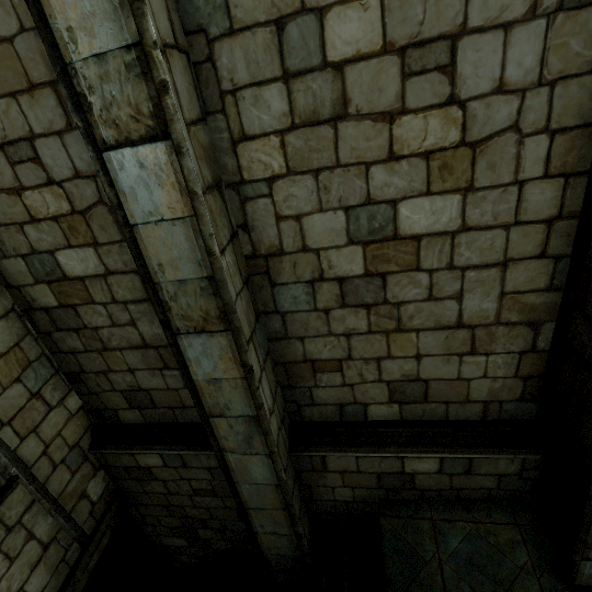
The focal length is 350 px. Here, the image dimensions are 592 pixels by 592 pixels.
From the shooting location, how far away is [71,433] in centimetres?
506

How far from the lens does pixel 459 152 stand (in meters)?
2.93

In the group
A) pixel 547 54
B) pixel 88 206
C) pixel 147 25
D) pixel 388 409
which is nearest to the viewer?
pixel 147 25

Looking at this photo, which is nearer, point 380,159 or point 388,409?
point 380,159

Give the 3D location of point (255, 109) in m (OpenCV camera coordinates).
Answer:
(-0.34, -1.56, 2.94)

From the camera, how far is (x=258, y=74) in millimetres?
2808

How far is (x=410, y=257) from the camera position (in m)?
3.44

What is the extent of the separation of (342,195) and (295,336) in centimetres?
170

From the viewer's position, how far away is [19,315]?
14.6 ft

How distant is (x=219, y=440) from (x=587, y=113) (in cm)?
449

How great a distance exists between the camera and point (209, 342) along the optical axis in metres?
3.33

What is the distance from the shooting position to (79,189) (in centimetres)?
349

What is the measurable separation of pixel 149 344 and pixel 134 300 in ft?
2.23

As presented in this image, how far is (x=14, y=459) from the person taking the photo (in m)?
4.15

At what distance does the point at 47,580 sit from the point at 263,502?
304 centimetres

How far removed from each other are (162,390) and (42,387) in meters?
1.59

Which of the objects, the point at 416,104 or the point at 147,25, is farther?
the point at 416,104

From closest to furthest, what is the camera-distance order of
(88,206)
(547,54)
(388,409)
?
1. (547,54)
2. (88,206)
3. (388,409)

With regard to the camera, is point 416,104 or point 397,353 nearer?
point 416,104

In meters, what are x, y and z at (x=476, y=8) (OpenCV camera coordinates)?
(1.24, -1.97, 2.48)

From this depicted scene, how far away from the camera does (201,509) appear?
19.0ft

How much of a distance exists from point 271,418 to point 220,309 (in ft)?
5.45

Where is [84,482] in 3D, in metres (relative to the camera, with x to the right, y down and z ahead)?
(-3.22, 2.85, 5.20)
